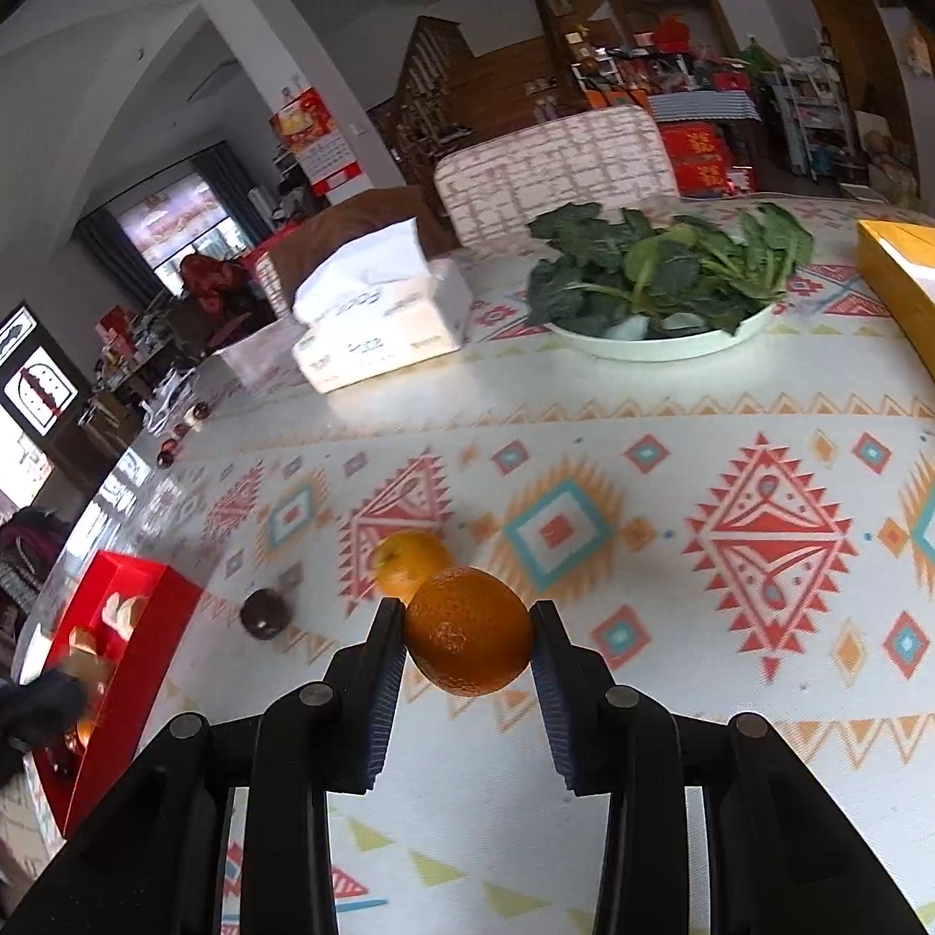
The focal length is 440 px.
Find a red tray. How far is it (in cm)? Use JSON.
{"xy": [139, 660], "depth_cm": 22.3}
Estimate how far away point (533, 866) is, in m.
0.104
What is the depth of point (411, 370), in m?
0.341
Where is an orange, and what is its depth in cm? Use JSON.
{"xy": [467, 634], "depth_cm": 10.1}
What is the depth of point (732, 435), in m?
0.175
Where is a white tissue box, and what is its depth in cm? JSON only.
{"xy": [403, 323], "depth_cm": 30.8}
